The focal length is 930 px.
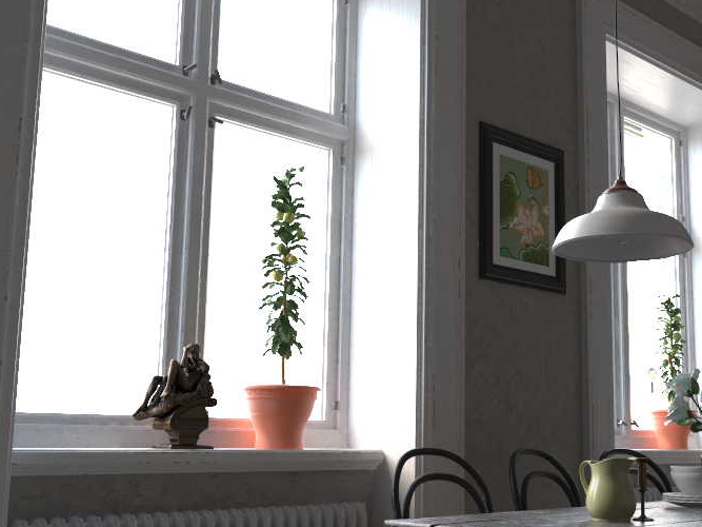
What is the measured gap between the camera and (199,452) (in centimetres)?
282

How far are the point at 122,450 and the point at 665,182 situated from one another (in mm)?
10513

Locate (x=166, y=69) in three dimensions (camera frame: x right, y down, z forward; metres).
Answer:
(-0.61, -0.65, 3.20)

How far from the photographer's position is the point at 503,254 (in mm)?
3578

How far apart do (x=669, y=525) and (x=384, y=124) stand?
1832 mm

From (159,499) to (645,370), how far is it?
9.31 meters

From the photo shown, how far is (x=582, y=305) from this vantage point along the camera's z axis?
3863 millimetres

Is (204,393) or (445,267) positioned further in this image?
(445,267)

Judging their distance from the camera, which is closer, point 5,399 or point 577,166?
point 5,399

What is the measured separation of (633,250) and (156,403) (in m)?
1.49

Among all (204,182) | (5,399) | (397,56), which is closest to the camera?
(5,399)

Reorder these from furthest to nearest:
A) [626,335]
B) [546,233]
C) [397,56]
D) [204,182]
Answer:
[626,335] → [546,233] → [397,56] → [204,182]

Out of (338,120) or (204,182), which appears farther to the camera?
(338,120)

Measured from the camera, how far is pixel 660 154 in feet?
39.1

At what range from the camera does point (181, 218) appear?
3161 mm

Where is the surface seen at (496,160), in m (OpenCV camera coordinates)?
(0.57, -0.40, 3.62)

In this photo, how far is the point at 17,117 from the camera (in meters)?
2.41

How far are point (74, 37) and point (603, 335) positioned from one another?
2.36 m

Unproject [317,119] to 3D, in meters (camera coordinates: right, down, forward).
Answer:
(-0.12, -0.54, 3.56)

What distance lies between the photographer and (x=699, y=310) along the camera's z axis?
16.8 feet

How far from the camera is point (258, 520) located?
2.90 m

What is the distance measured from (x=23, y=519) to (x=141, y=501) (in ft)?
1.10

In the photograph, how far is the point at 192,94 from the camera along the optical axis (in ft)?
10.6
